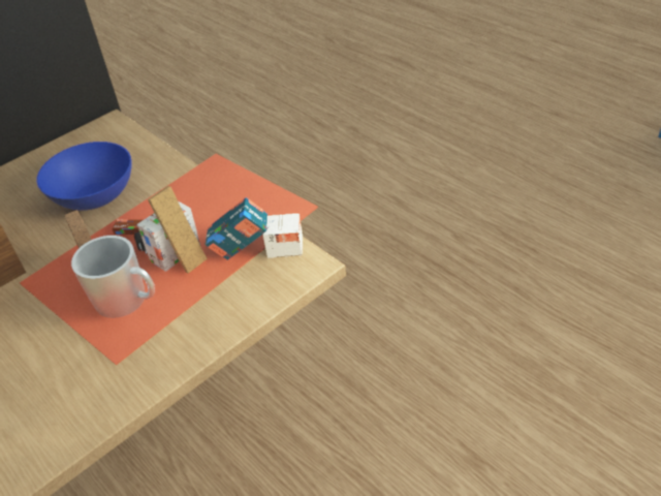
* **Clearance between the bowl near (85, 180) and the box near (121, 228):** 1.7 inches
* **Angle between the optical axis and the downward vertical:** 47°
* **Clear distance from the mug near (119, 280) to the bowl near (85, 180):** 6.4 inches
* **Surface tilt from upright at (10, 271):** 0°
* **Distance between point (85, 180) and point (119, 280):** 15.3 inches
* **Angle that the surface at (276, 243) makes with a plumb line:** 0°
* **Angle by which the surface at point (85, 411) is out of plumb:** 90°
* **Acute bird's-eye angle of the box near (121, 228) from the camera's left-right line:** 6°
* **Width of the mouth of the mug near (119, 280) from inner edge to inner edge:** 3.3 inches
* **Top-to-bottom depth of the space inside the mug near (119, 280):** 3.6 inches
